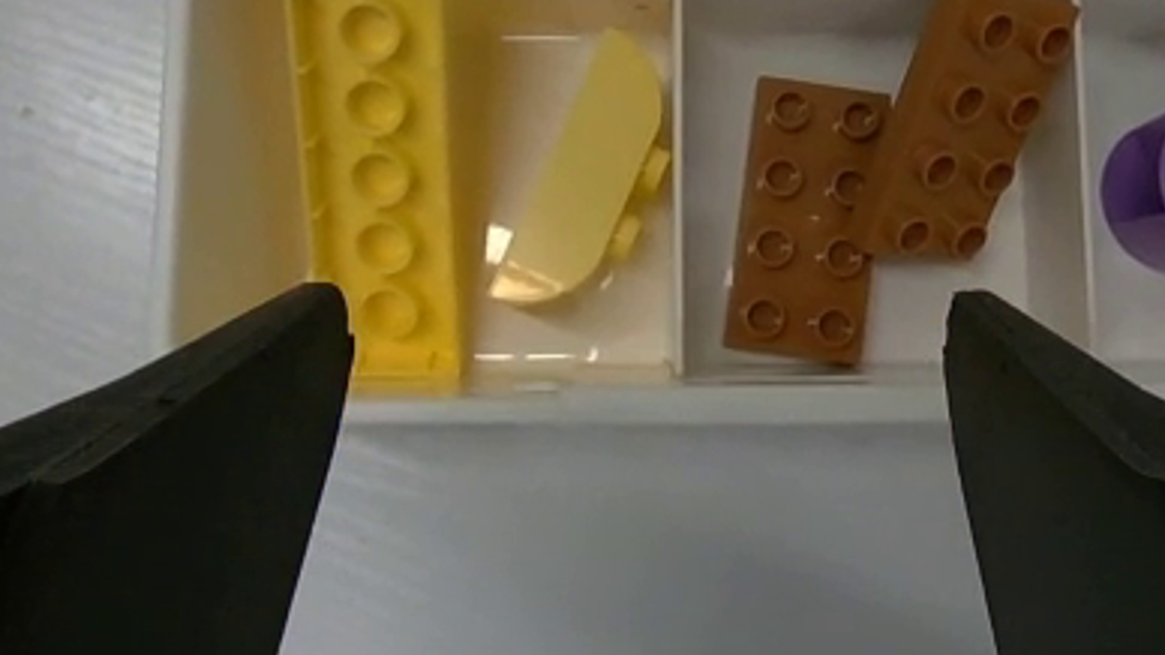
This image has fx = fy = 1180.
> If I exchange the positions of the orange lego seen at (x=998, y=40) and the small yellow lego seen at (x=605, y=172), which way does the small yellow lego seen at (x=605, y=172) travel in this photo, left or right?
Right
> If the photo is flipped horizontally, on which side of the small yellow lego seen at (x=605, y=172) would the orange lego seen at (x=998, y=40) appear: left or right?
Left
